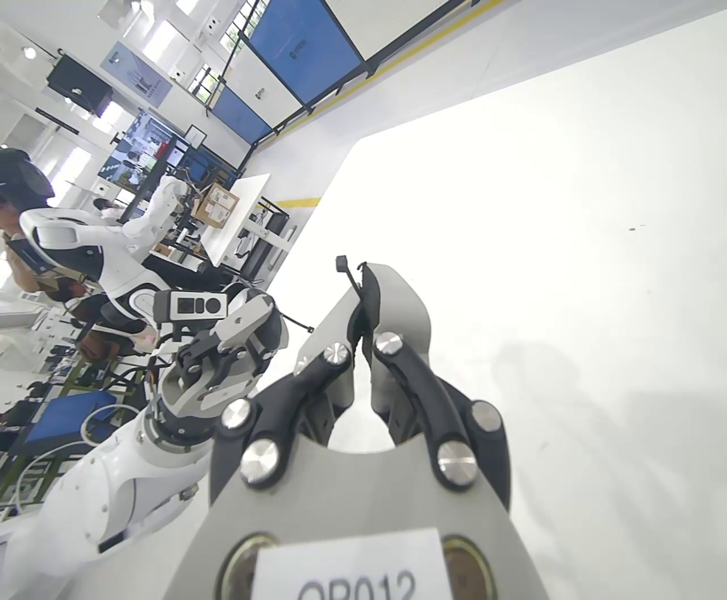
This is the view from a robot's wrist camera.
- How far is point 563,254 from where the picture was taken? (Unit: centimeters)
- It's about 22.8 centimeters away.
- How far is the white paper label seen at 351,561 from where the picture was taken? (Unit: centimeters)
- It's about 4.4 centimeters away.
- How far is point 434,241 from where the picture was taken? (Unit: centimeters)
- It's about 33.1 centimeters away.
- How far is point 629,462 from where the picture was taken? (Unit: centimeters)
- It's about 15.5 centimeters away.
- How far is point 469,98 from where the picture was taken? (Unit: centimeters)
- It's about 145.1 centimeters away.
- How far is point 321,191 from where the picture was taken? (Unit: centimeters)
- It's about 225.9 centimeters away.
